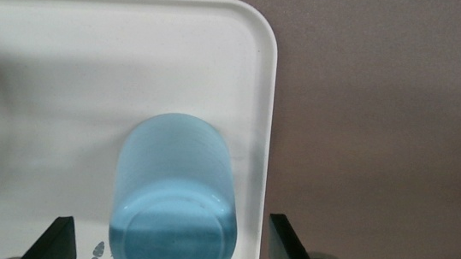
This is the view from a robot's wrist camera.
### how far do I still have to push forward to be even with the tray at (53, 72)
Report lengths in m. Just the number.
0.05

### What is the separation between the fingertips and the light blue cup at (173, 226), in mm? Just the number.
33

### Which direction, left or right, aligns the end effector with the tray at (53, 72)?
left

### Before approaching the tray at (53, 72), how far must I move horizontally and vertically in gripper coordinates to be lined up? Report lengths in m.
left by 0.08 and up by 0.07

